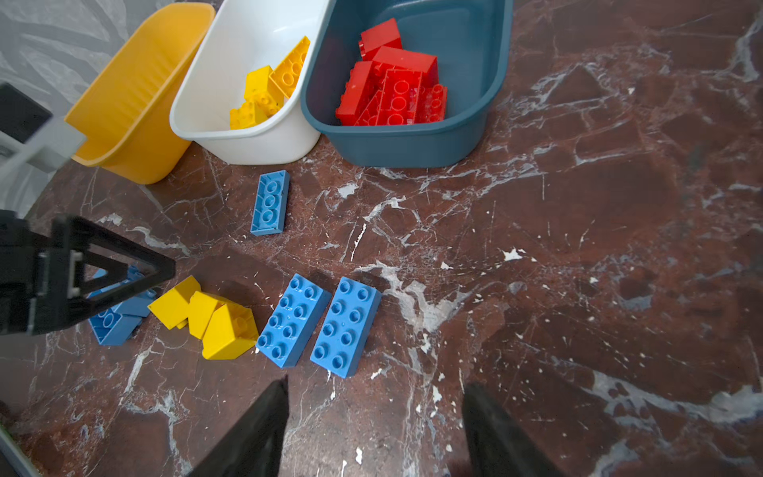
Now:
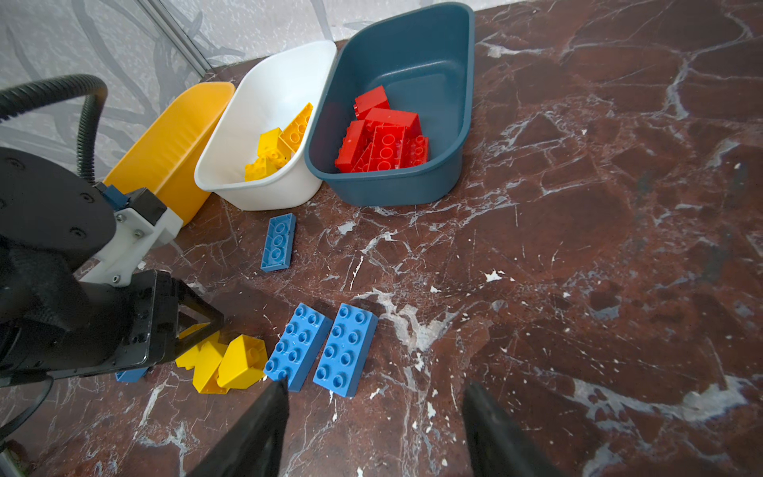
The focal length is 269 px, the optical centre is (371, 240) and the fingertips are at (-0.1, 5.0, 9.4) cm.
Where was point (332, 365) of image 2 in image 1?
[332, 344]
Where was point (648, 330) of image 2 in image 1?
[681, 324]
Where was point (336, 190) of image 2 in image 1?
[337, 146]
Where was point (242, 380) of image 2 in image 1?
[229, 350]
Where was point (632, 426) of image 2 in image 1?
[653, 424]
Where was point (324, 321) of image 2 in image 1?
[323, 295]
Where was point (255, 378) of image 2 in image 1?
[244, 348]
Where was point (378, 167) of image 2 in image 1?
[388, 121]
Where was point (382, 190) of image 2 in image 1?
[390, 149]
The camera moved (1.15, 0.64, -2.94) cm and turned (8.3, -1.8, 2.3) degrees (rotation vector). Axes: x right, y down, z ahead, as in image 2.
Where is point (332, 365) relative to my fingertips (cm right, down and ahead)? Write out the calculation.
In image 1: (332, 344)
Lens distortion: small
Corrected for the turn = (332, 344) rotated by (-8.3, 1.8, -2.3) degrees = (343, 393)
Parallax in y = 393 − 365 = 28 px
Pixels from centre = 393 − 240 = 153 px
Depth = (focal length × move down − pixels from centre × move ahead) ÷ parallax = (269 × 0.64 − 153 × (-2.94)) ÷ 28 = (172.16 − (-449.82)) ÷ 28 = 621.98 ÷ 28 = 22.2 cm
Right of the camera ≈ -3.2 cm
Down from the camera ≈ 9.7 cm
Offset = (right, down, depth) − fingertips = (-3.2, 9.7, 22.2) − (-0.1, 5.0, 9.4) = (-3.1, 4.7, 12.8) cm
Between the fingers? no
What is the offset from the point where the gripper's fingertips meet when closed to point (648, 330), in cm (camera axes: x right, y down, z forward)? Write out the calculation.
In image 1: (681, 324)
Lens distortion: small
Corrected for the turn = (681, 324) rotated by (-8.3, 1.8, -2.3) degrees = (724, 359)
Parallax in x = 724 − 648 = 76 px
Pixels from centre = 724 − 371 = 353 px
Depth = (focal length × move right − pixels from centre × move ahead) ÷ parallax = (269 × 1.15 − 353 × (-2.94)) ÷ 76 = (309.35 − (-1037.82)) ÷ 76 = 1347.17 ÷ 76 = 17.7 cm
Right of the camera ≈ 18.3 cm
Down from the camera ≈ 5.6 cm
Offset = (right, down, depth) − fingertips = (18.3, 5.6, 17.7) − (-0.1, 5.0, 9.4) = (18.4, 0.6, 8.3) cm
Between the fingers? no
